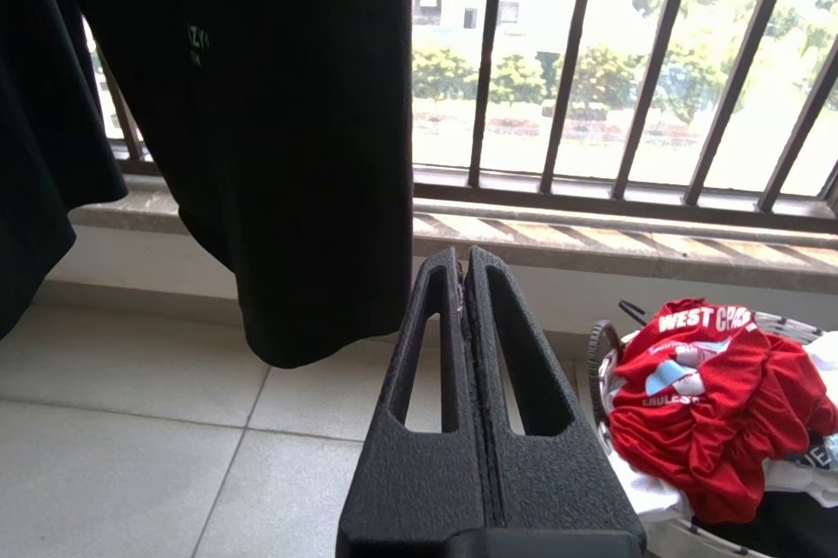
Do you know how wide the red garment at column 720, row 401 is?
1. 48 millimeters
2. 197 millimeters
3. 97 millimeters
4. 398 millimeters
2. 197 millimeters
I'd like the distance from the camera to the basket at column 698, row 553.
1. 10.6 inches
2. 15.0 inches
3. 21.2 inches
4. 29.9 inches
3. 21.2 inches
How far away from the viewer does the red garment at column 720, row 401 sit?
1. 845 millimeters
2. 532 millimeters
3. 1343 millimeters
2. 532 millimeters
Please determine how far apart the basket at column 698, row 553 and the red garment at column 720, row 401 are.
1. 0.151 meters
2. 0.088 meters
1. 0.151 meters
